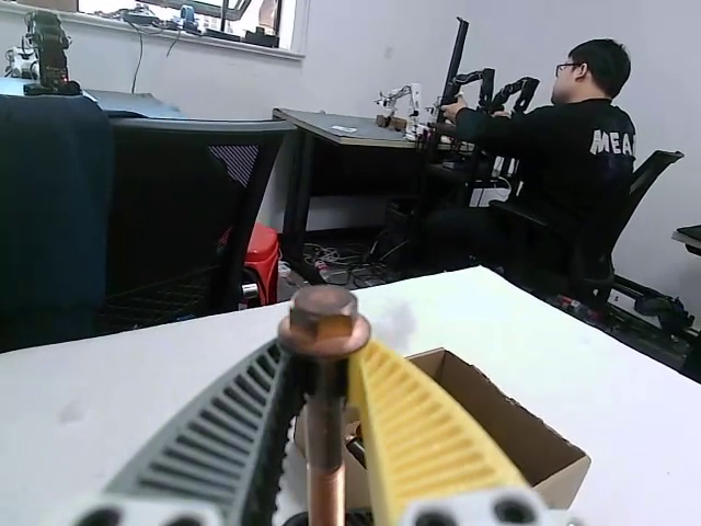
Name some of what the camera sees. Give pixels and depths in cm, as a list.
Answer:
- bolt (325, 316): 10.5 cm

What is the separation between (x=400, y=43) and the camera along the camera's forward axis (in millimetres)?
2498

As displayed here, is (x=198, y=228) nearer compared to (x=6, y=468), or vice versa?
(x=6, y=468)

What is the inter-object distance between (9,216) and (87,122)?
0.342 ft

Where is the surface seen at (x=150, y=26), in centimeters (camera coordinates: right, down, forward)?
(-74.0, -86.7, 182.7)

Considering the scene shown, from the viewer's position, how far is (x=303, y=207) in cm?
237.8

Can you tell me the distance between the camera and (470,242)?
182.5cm

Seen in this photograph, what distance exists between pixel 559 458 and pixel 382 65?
2407 mm

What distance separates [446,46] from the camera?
105.14 inches

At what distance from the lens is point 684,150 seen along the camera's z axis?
2138 millimetres

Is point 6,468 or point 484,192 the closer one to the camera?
point 6,468

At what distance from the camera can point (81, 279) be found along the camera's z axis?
0.474m

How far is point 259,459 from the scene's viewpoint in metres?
0.089

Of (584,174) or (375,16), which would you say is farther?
(375,16)

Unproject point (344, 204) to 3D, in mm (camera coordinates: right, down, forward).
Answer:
(-38, -313, 2652)

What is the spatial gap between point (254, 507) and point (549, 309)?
2.126ft

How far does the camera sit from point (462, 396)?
42.8cm

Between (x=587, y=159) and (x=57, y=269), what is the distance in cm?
156.3
